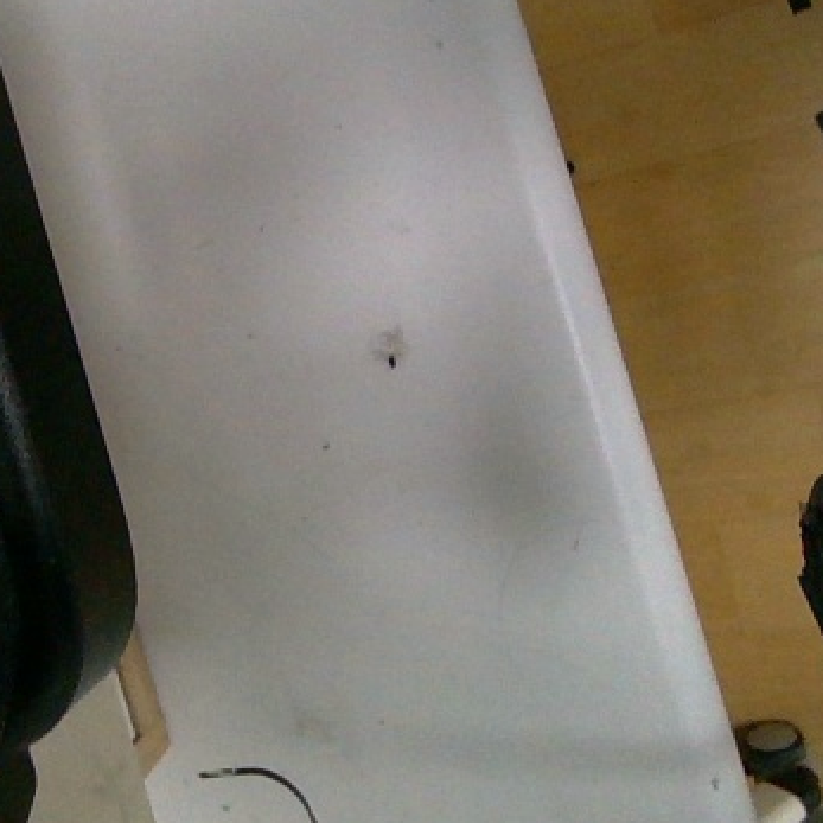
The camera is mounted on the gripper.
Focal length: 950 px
[INFO] pre-approach TCP alignment for the handle seen at (3, 302) (inches): left by 1.5, up by 0.9
